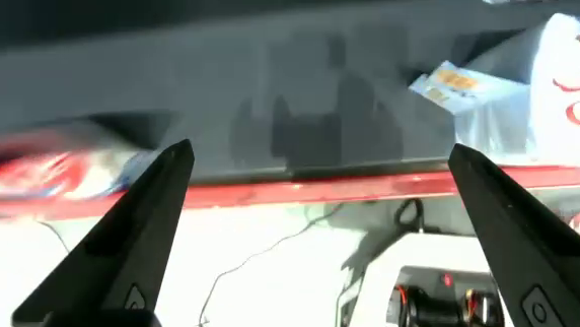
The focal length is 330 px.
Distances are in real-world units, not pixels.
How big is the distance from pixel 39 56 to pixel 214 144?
18.5 centimetres

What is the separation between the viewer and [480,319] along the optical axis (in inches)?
35.65

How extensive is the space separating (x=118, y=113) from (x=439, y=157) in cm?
27.2

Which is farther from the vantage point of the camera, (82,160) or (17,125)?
(17,125)

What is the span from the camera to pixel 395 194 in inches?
10.42

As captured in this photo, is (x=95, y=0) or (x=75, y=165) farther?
(x=95, y=0)

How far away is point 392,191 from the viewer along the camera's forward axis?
264mm

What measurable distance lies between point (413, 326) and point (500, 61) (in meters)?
0.921

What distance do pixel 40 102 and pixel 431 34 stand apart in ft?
1.126

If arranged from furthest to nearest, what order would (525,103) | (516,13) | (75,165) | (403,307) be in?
(403,307)
(516,13)
(75,165)
(525,103)

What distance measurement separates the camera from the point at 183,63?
29.0 cm

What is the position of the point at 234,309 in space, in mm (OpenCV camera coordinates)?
(-177, 475, 1079)

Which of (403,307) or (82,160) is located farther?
(403,307)

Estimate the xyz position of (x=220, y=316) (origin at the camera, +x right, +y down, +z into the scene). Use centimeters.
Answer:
(-22.5, 50.1, 108.7)

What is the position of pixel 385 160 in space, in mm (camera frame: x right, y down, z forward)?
(77, -2, 262)

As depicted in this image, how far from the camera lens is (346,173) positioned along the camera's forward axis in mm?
266

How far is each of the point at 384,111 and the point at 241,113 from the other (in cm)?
11.7

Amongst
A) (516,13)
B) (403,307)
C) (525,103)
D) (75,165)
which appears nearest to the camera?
(525,103)

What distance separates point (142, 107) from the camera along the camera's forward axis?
292 mm

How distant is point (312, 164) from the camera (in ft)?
0.881

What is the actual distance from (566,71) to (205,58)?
0.808 feet

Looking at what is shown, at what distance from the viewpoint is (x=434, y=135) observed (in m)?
0.259

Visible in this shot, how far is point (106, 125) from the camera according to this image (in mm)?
295
